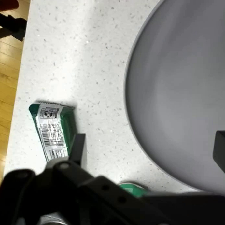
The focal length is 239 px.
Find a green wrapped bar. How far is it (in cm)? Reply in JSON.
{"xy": [51, 130], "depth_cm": 29.4}
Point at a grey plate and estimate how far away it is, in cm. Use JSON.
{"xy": [188, 81], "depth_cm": 25.1}
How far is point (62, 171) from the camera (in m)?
0.111
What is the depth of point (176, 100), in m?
0.263
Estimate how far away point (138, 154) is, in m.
0.310
